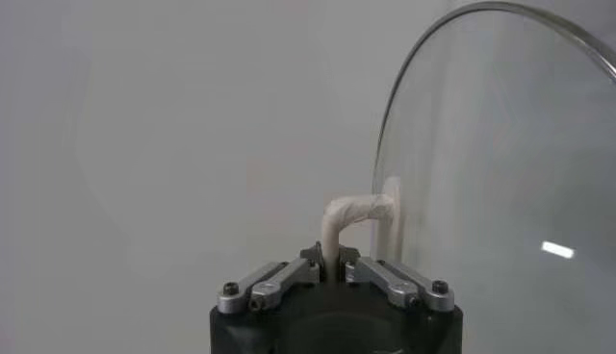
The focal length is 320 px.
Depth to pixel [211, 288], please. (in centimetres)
49.6 centimetres.
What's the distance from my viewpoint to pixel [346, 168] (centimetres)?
50.0 centimetres.
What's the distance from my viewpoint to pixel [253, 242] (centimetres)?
49.6 centimetres.
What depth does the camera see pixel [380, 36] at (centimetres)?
49.1 centimetres.
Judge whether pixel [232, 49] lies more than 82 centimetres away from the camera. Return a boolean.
False
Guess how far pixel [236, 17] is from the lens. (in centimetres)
47.2 centimetres.
